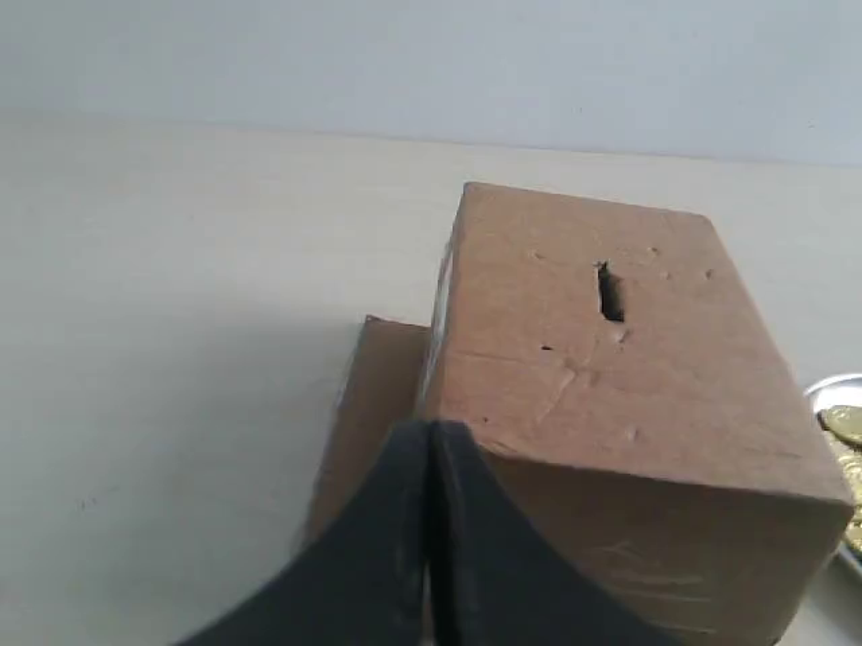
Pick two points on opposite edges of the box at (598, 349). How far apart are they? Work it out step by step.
Actual span ≈ 20.7 cm
Endpoints: (460, 212), (817, 568)
Span in pixels = √((817 − 460)² + (568 − 212)²) = 504 px
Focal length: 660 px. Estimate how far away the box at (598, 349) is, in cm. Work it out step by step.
Depth = focal length × actual span / span in pixels = 660 × 20.7 / 504 = 27.1 cm
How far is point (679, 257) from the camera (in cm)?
31.7
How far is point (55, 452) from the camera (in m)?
0.32
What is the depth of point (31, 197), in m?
0.51
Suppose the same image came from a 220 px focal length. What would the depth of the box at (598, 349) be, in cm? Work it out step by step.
Depth = focal length × actual span / span in pixels = 220 × 20.7 / 504 = 9.0 cm
